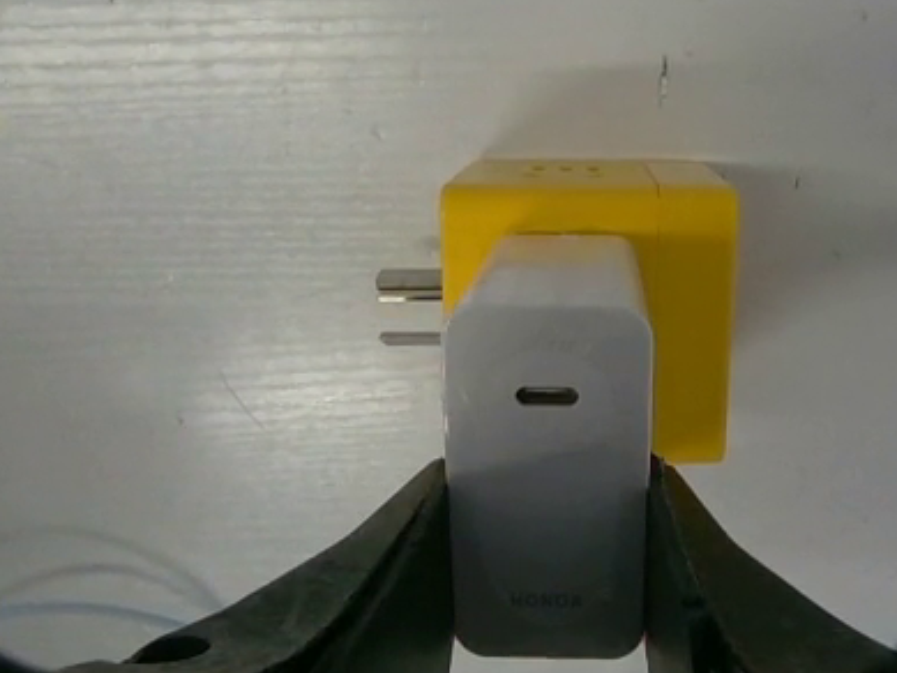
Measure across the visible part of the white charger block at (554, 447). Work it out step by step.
Real size ≈ 2.9 cm
Edges: (446, 447), (649, 447)
Size in the image = 649 - 446 = 203 px
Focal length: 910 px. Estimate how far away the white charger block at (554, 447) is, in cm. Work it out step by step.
Depth = focal length × real size / size in the image = 910 × 2.9 / 203 = 13.0 cm
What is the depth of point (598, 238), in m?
0.170
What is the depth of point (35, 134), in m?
0.225
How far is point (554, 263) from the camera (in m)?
0.148
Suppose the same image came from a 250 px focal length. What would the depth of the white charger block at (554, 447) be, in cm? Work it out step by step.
Depth = focal length × real size / size in the image = 250 × 2.9 / 203 = 3.6 cm
